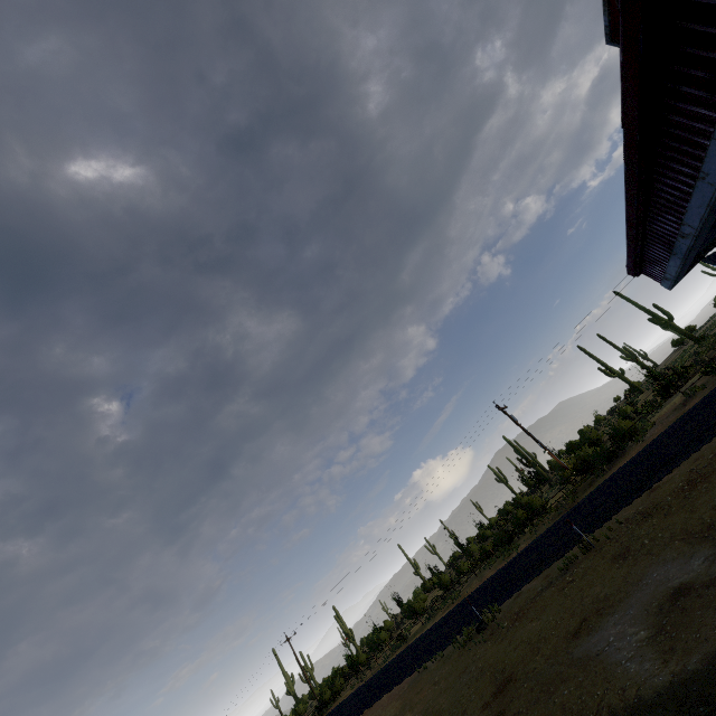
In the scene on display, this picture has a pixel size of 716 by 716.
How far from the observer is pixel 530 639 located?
10969 millimetres

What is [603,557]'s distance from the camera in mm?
11570

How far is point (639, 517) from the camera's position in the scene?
38.9 ft

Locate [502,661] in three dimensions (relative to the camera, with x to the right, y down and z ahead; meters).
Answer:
(4.57, 9.58, 11.30)

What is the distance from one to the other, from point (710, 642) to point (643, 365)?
6602 cm

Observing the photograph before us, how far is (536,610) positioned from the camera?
12453mm

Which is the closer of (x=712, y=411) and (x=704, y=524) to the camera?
(x=704, y=524)

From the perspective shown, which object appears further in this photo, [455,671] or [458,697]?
[455,671]

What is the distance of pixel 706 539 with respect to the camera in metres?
7.96

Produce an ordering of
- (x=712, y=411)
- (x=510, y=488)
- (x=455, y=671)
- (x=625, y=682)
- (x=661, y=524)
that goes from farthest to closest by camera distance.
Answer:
1. (x=510, y=488)
2. (x=712, y=411)
3. (x=455, y=671)
4. (x=661, y=524)
5. (x=625, y=682)

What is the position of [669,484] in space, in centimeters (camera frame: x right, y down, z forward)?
(1053, 429, 1209)

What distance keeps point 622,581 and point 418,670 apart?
14.0 metres

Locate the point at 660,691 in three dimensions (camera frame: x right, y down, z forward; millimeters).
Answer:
(4686, 5171, 5543)

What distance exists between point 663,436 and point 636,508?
316 inches

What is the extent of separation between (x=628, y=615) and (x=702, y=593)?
191 centimetres

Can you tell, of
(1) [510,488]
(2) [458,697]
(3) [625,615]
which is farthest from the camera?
(1) [510,488]

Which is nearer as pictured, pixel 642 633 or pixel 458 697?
pixel 642 633

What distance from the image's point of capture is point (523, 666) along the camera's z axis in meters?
10.0

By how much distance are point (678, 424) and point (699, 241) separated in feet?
60.8

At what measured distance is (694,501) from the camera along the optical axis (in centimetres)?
982

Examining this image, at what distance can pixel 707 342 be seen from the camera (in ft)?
113

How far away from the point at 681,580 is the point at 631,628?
145 centimetres

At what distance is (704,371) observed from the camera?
20.9 meters
